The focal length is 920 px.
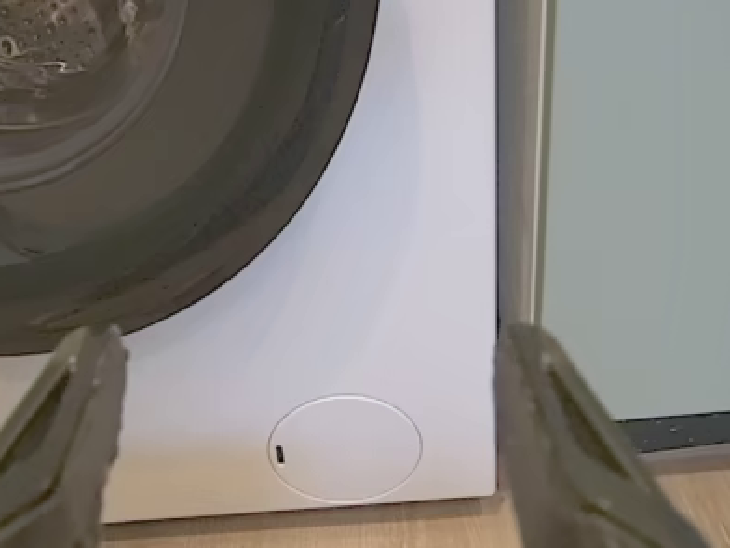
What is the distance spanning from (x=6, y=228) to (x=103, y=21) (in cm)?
14.0

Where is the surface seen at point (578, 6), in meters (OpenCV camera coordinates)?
(0.118, -0.149, 0.509)

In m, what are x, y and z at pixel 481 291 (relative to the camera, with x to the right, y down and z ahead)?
(0.074, 0.011, 0.603)

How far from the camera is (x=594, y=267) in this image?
0.616 meters

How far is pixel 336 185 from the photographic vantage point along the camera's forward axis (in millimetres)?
544

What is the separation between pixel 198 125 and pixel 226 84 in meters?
0.030

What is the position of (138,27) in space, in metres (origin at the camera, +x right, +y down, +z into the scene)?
(-0.125, -0.135, 0.485)

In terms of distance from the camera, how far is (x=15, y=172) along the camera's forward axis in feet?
1.741

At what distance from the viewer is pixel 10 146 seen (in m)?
0.529

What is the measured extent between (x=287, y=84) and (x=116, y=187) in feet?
0.410

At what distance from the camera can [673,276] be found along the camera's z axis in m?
0.627

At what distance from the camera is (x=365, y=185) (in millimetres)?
546

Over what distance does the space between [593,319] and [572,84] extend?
179 millimetres

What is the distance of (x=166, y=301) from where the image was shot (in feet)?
1.775

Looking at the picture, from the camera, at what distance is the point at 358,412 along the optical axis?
0.657 m

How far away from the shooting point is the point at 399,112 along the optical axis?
0.519 metres

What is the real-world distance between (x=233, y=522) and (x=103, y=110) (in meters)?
0.375

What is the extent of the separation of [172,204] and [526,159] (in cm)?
21.6
